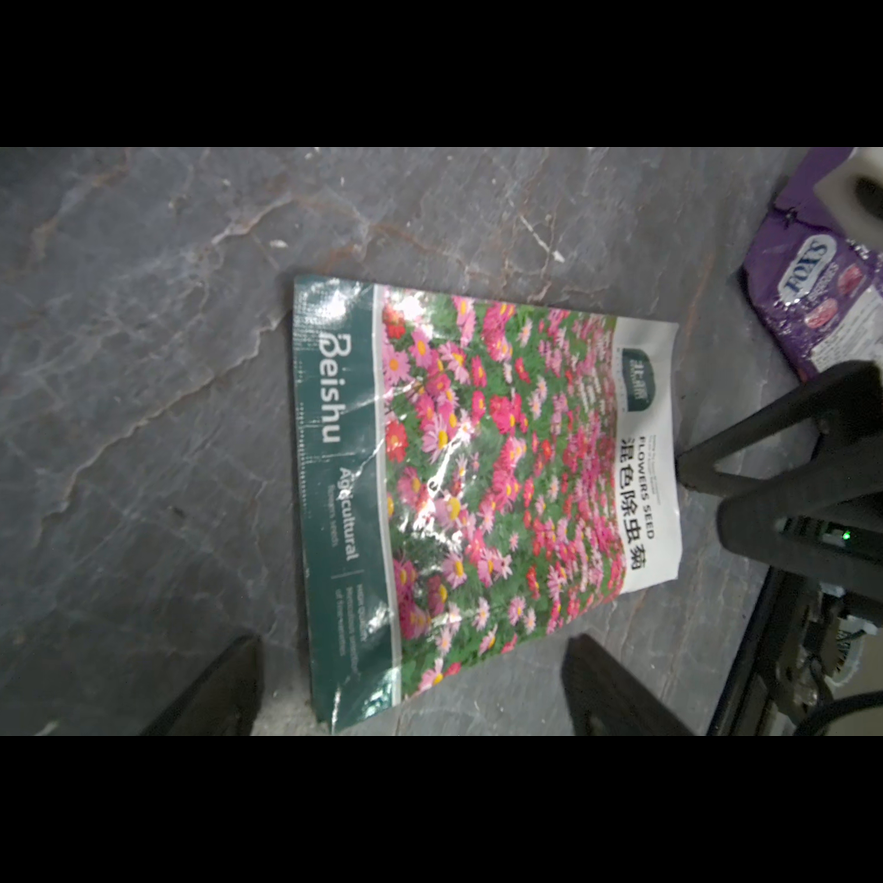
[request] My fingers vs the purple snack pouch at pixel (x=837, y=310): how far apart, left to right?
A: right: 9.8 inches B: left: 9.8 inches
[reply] A
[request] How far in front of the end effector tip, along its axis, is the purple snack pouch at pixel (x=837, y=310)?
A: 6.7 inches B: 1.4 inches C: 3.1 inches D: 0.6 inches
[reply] A
